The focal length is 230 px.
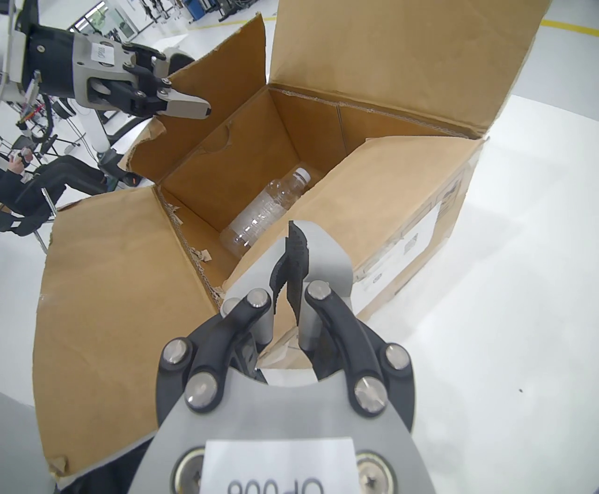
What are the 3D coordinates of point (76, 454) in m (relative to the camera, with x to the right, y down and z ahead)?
(-0.120, 0.122, 0.110)

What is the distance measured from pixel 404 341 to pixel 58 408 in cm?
30.4

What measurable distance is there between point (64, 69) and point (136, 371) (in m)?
0.252

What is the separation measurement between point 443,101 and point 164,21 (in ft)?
24.995

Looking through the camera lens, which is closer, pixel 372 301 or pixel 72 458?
pixel 72 458

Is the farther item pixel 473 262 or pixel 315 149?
pixel 315 149

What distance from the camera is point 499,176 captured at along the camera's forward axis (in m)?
0.290

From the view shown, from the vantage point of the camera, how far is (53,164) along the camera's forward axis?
1.672 metres

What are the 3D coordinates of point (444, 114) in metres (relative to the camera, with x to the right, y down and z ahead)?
(0.127, -0.101, 0.175)

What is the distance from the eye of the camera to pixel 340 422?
0.056 meters

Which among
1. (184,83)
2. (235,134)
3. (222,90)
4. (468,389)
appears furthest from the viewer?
(235,134)

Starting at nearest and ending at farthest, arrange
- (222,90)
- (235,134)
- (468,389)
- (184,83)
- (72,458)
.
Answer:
(72,458), (468,389), (184,83), (222,90), (235,134)

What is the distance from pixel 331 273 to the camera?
94 millimetres

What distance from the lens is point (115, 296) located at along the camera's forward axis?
174 millimetres

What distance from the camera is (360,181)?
0.206m

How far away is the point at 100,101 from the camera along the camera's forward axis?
195 millimetres

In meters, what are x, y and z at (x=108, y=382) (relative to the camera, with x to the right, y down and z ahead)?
(-0.116, 0.092, 0.136)

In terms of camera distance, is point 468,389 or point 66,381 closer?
point 66,381

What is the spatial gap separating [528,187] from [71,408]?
0.500m

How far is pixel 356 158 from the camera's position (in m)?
0.233

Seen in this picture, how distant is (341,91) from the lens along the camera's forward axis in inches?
9.89

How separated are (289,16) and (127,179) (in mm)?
2305

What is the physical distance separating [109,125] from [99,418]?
494.3 centimetres
